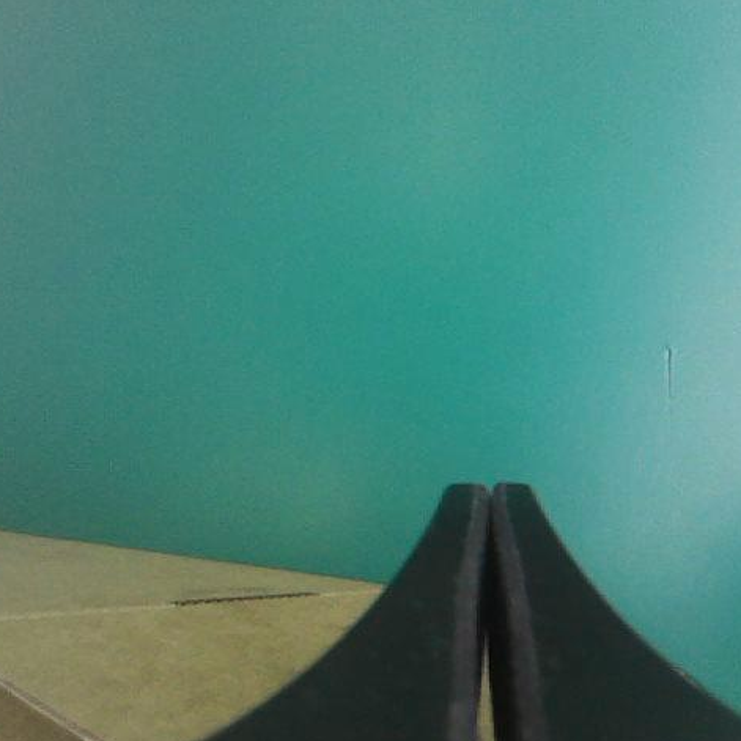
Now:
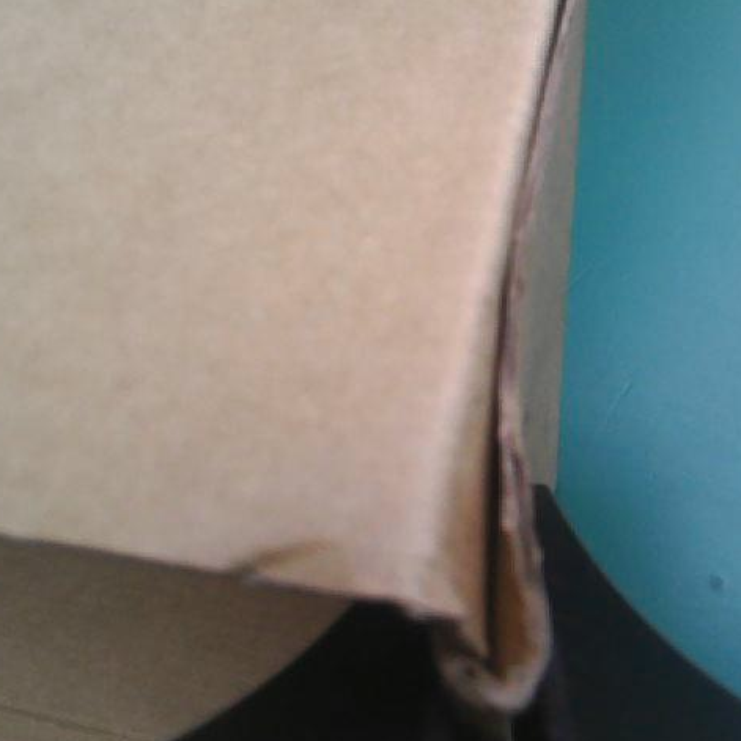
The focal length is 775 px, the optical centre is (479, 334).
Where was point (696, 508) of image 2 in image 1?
out of view
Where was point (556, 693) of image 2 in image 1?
on the gripper
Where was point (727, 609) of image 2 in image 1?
out of view
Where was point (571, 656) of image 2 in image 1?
on the gripper
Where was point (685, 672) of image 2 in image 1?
on the gripper
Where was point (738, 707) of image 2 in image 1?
on the gripper
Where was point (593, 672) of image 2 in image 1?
on the gripper
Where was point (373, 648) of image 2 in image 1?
on the gripper
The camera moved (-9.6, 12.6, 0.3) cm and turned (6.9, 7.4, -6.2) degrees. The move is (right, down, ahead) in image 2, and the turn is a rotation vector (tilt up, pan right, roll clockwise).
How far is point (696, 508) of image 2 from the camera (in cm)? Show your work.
In image 1: out of view, so can't triangulate
Estimated depth ≈ 24.0 cm
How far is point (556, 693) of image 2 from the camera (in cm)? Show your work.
In image 1: it moves with the camera, so can't triangulate
Estimated depth ≈ 6.9 cm
